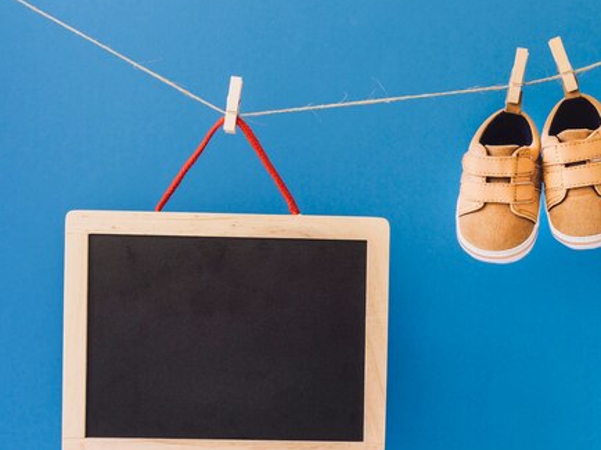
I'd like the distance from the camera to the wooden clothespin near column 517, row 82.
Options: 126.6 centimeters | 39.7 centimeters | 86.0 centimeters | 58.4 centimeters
58.4 centimeters
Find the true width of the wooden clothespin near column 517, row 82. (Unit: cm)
1.0 centimeters
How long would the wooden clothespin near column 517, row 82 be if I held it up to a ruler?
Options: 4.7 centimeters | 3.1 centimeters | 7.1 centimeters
4.7 centimeters
